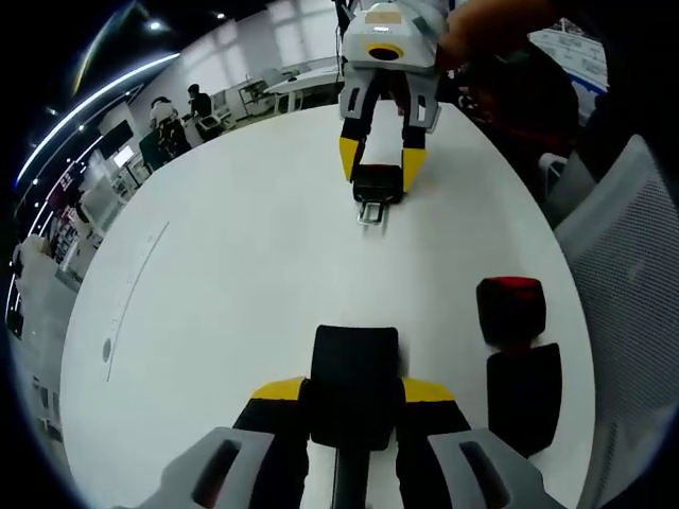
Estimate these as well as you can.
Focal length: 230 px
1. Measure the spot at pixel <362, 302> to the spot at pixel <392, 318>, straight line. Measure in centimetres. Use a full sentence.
In the real scene, the spot at pixel <362, 302> and the spot at pixel <392, 318> are separated by 2.6 cm, point to point.
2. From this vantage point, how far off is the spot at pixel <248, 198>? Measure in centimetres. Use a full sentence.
The range from the camera to the spot at pixel <248, 198> is 27.6 cm.
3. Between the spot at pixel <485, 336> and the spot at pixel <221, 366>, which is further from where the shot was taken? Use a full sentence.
In terms of distance to the camera, between the spot at pixel <221, 366> and the spot at pixel <485, 336> the larger belongs to the spot at pixel <221, 366>.
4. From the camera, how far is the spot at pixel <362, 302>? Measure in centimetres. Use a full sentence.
The spot at pixel <362, 302> lies at roughly 16.9 cm from the camera.
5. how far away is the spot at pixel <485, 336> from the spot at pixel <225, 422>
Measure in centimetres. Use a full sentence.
From the spot at pixel <225, 422> to the spot at pixel <485, 336> it is 20.6 cm.
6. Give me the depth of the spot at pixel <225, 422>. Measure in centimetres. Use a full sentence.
From the look of it, the spot at pixel <225, 422> is 12.7 cm from the camera.
